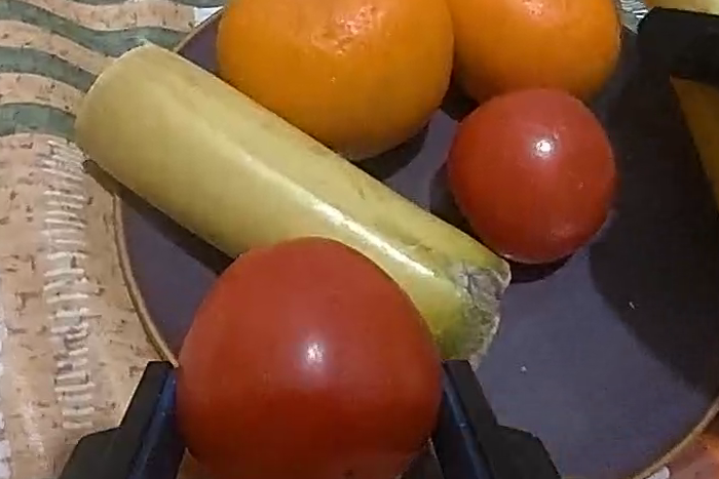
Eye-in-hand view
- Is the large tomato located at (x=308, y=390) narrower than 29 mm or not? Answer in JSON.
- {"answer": false}
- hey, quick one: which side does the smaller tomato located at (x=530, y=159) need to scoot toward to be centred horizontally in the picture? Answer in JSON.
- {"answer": "left"}
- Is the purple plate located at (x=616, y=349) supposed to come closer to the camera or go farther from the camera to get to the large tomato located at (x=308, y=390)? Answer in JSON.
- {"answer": "closer"}
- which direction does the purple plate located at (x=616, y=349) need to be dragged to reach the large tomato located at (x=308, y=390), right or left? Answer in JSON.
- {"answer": "left"}
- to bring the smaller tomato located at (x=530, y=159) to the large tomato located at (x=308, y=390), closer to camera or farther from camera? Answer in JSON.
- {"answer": "closer"}
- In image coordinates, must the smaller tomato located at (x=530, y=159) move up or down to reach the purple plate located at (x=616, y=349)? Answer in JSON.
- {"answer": "down"}
